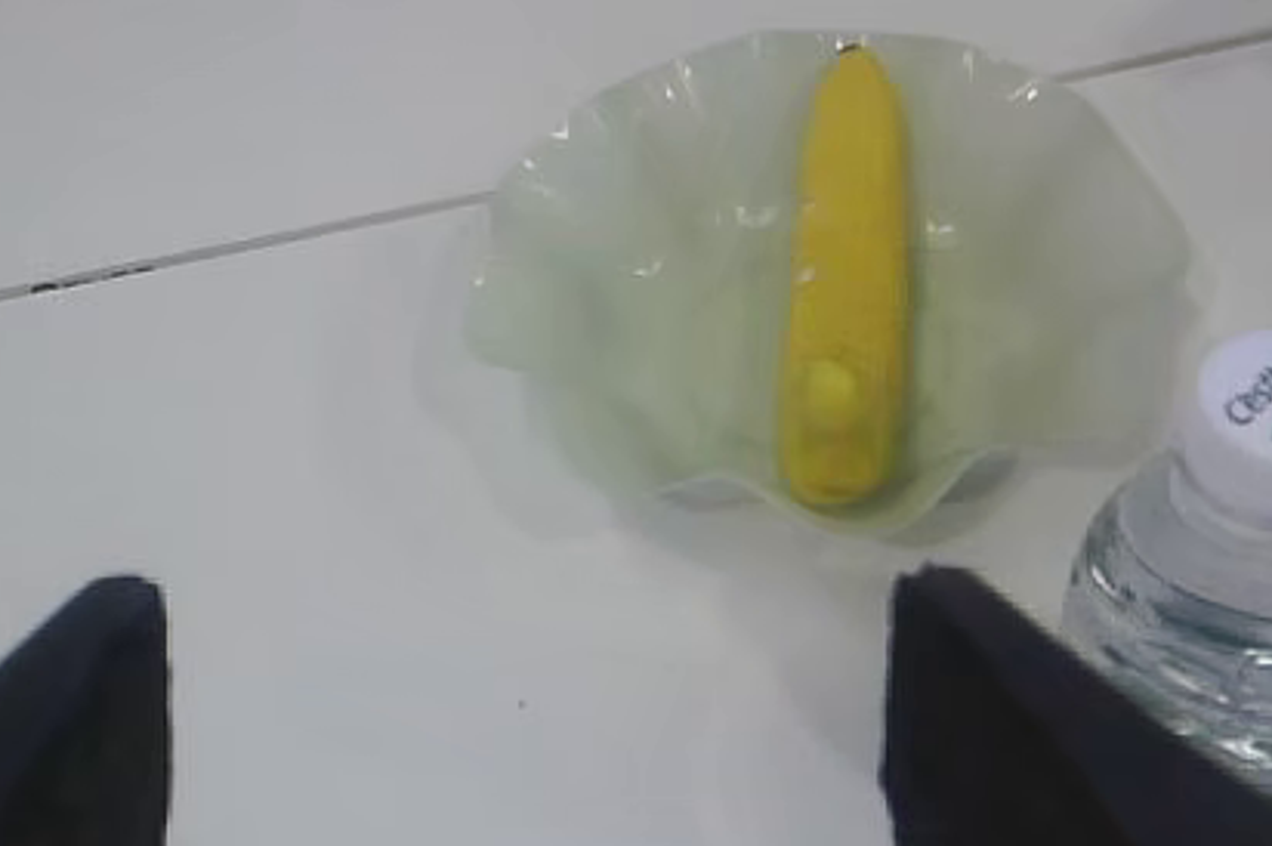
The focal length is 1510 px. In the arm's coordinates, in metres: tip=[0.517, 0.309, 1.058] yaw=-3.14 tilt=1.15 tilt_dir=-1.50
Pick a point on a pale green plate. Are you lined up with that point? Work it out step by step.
Pale green plate: at (591, 304)
Going straight down, the gripper lands: below the image
Offset right in the image ≈ -0.013 m
Offset up in the image ≈ 0.304 m
Image right, in the arm's axes = (cos(yaw), sin(yaw)) = (cos(-3.14), sin(-3.14)) = (-1.000, -0.002)
Image up, in the arm's axes = (-sin(yaw), cos(yaw)) = (0.002, -1.000)
Move = offset right · image right + offset up · image up = -0.013 · (-1.000, -0.002) + 0.304 · (0.002, -1.000) = (0.014, -0.304) m
Target = tip + move = (0.517, 0.309) + (0.014, -0.304) = (0.531, 0.005) m
Distance to move = √(0.014² + (-0.304)²) = 0.304 m
Lined up (within 0.02 m)? 0.304 ≥ 0.02, so no
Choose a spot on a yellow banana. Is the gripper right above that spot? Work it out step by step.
Yellow banana: at (850, 285)
Going straight down, the gripper lands: below the image
Offset right in the image ≈ 0.070 m
Offset up in the image ≈ 0.277 m
Image right, in the arm's axes = (cos(yaw), sin(yaw)) = (cos(-3.14), sin(-3.14)) = (-1.000, -0.002)
Image up, in the arm's axes = (-sin(yaw), cos(yaw)) = (0.002, -1.000)
Move = offset right · image right + offset up · image up = 0.070 · (-1.000, -0.002) + 0.277 · (0.002, -1.000) = (-0.069, -0.277) m
Target = tip + move = (0.517, 0.309) + (-0.069, -0.277) = (0.448, 0.032) m
Distance to move = √((-0.069)² + (-0.277)²) = 0.285 m
Lined up (within 0.02 m)? 0.285 ≥ 0.02, so no
